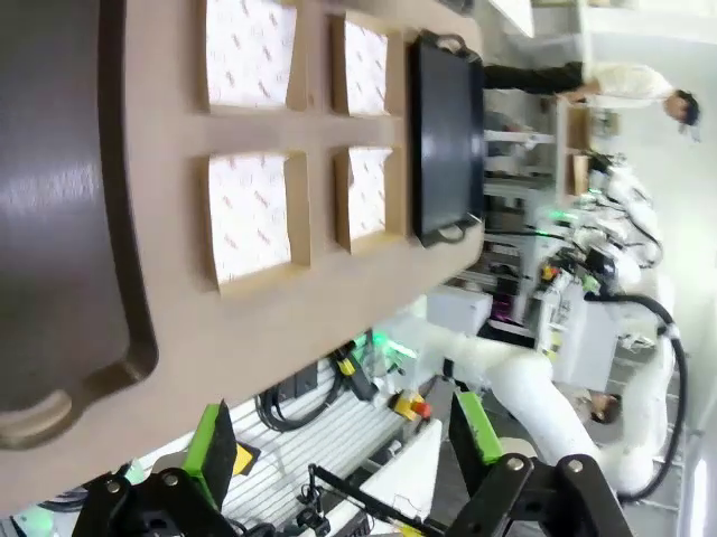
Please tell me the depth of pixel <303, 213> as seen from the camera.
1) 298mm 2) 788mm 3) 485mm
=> 3)
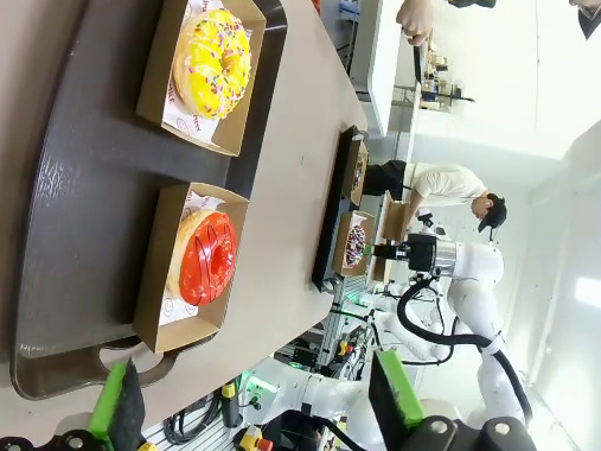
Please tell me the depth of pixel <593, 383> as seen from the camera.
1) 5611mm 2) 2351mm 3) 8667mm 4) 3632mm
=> 2)
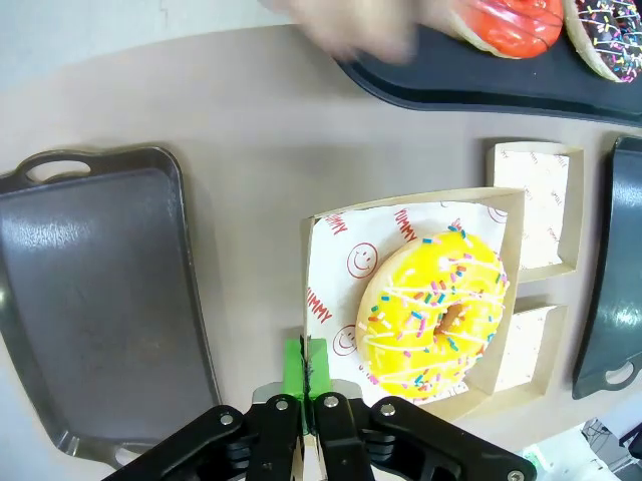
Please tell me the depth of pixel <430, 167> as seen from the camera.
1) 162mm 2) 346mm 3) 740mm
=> 2)
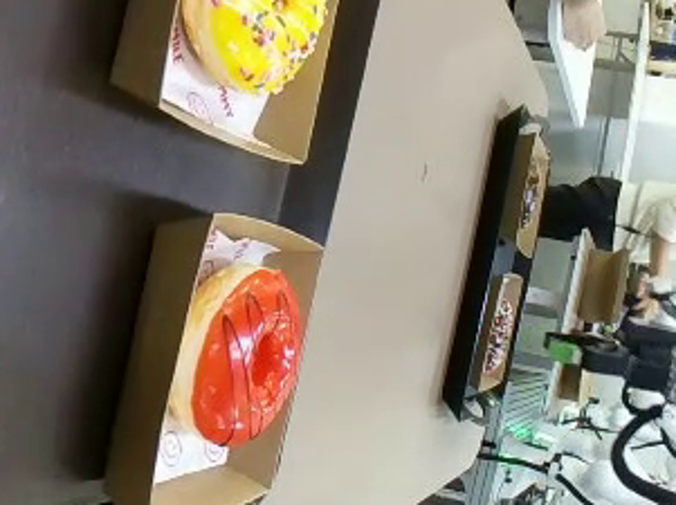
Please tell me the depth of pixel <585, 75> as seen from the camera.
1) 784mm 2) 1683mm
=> 2)
